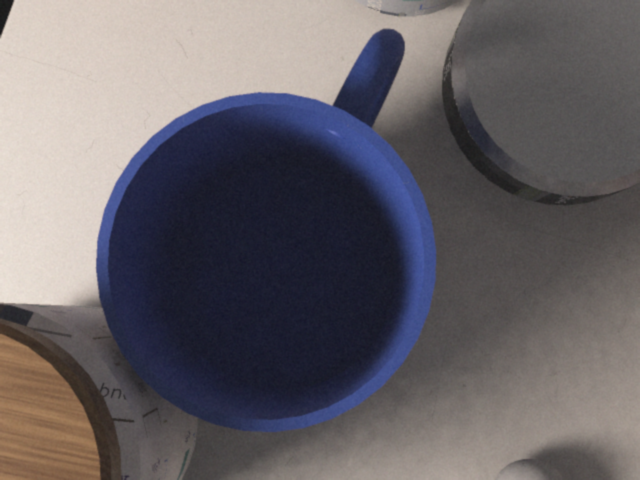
Question: Give me the range from the camera to the mug at <270, 254>.
Answer: 35.8cm

Question: Which one's further back, the surface at <566, 196> or the surface at <30, 343>?
Answer: the surface at <566, 196>

Question: How far does the surface at <33, 263> lie from the point of view of this shot?
Answer: 36.2cm

Question: Judging by depth only, is the surface at <122, 468> nearer to the viewer than the surface at <561, 242>?
Answer: yes

Question: How far apart, point to point, are the surface at <180, 172> and the surface at <30, 343>?
Answer: 8.9cm

Question: What's the distance from my viewpoint to the surface at <199, 358>?
Answer: 34.4cm

Question: Quick one: depth of the surface at <180, 172>?
Answer: 29.9cm

